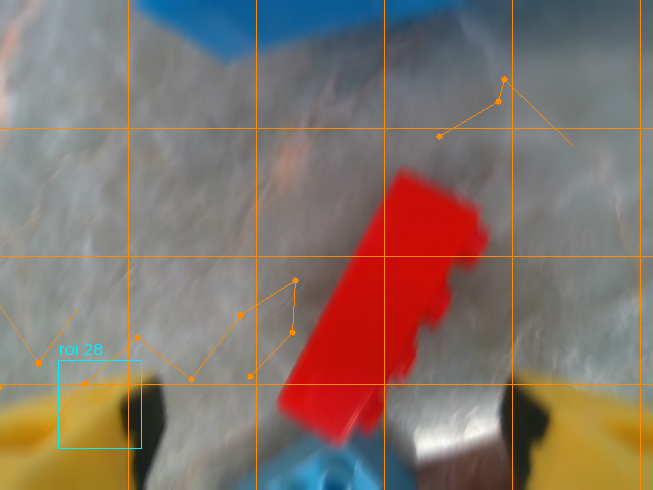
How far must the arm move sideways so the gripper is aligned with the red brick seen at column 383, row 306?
right by 1.1 cm
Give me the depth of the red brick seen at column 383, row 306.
~8.7 cm
